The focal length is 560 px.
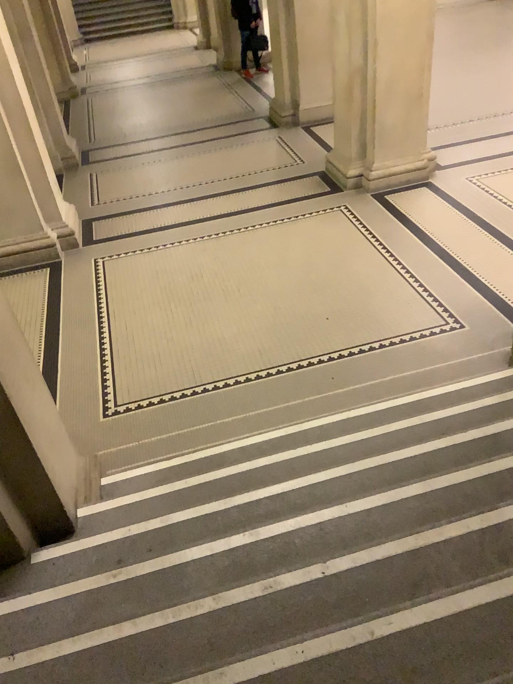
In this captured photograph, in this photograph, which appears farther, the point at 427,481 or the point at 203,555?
the point at 427,481

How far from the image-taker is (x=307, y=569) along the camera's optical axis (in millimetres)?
2033

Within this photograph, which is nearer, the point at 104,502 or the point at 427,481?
the point at 427,481

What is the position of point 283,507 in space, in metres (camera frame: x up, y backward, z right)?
(-0.79, -2.57, 0.13)

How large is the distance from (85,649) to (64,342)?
3.14m

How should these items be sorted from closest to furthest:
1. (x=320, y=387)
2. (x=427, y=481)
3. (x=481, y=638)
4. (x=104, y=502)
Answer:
1. (x=481, y=638)
2. (x=427, y=481)
3. (x=104, y=502)
4. (x=320, y=387)

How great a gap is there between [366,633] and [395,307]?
10.5 feet

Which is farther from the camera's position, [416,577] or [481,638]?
[416,577]

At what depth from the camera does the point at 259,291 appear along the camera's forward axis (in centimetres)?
498

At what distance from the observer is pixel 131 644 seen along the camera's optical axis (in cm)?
186

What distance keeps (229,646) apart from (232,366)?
252cm

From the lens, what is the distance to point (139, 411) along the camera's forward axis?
12.9 ft

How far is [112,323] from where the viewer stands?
189 inches

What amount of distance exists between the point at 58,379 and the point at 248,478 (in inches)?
81.3

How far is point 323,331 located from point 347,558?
8.31 ft

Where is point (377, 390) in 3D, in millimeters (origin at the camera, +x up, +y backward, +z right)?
(-373, -3803, 818)

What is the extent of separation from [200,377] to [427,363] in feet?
5.35

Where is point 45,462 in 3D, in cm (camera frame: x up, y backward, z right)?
(-57, -252, -94)

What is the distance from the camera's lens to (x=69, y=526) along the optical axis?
9.00 ft

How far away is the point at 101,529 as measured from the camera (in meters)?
2.68

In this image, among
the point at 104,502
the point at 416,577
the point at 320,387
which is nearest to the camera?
the point at 416,577

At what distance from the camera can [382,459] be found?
110 inches

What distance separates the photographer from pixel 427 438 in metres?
2.93
